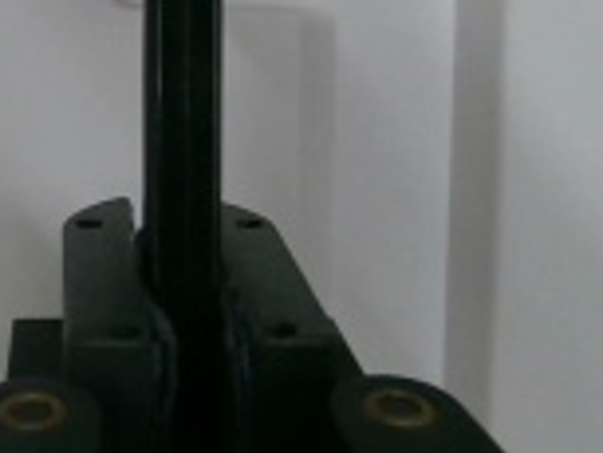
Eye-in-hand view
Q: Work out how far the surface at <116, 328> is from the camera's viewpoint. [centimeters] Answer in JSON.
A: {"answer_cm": 7.7}
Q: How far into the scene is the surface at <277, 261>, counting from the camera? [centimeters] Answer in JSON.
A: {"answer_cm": 9.3}
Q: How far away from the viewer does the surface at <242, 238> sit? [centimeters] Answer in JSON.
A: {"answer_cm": 9.8}
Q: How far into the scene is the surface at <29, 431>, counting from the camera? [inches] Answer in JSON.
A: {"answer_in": 2.6}
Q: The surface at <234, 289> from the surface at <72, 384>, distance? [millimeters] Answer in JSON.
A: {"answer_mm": 20}
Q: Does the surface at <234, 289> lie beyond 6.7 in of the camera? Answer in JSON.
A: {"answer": false}
